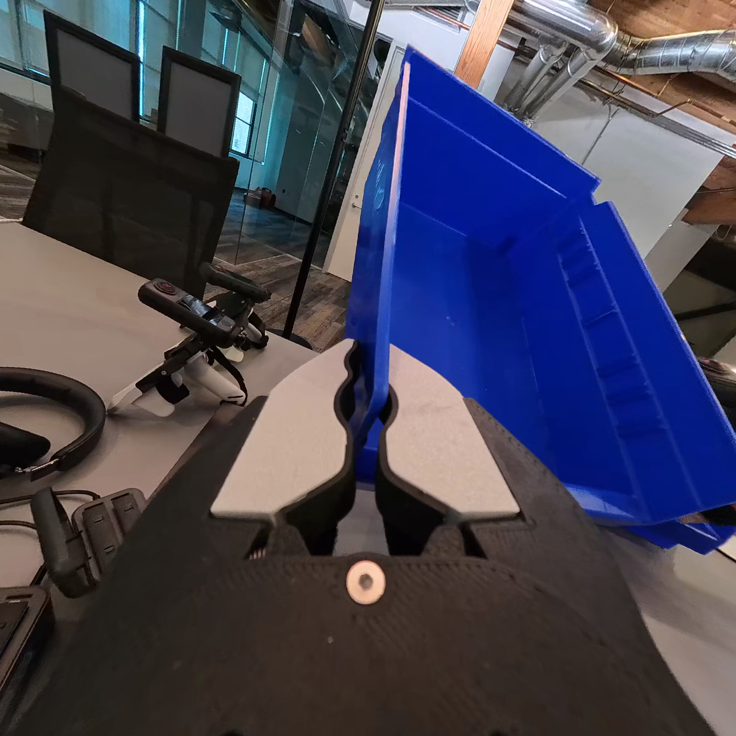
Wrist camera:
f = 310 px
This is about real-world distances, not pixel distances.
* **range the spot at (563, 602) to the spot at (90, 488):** 0.417m
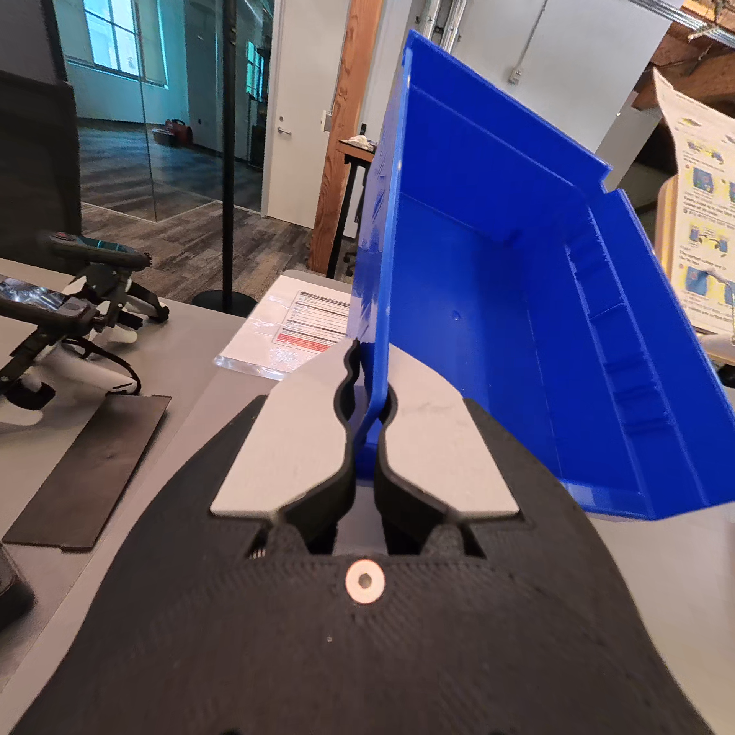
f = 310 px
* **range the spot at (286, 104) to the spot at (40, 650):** 4.194m
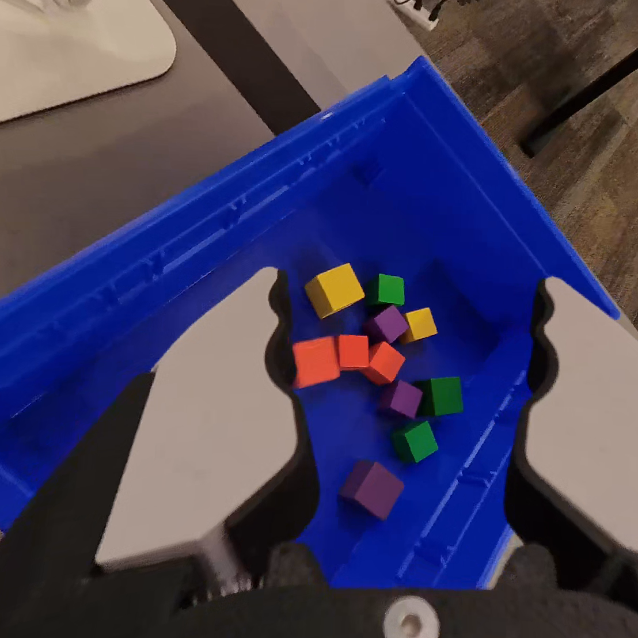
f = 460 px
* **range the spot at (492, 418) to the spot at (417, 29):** 1.672m
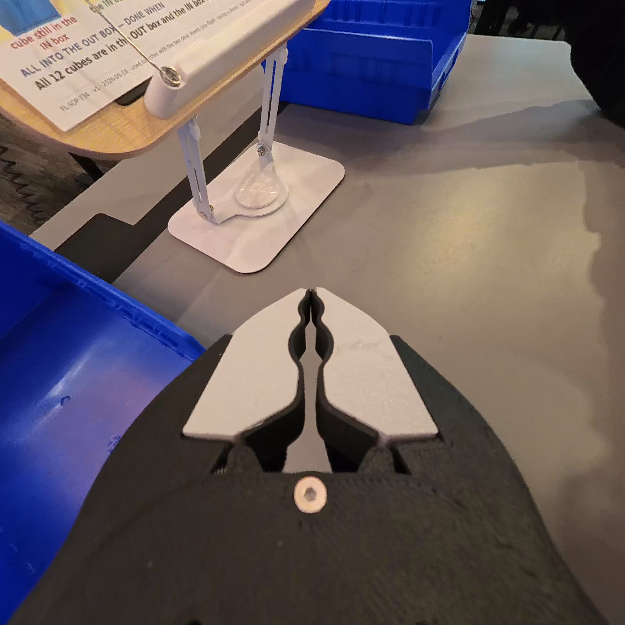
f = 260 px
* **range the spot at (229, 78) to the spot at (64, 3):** 0.095m
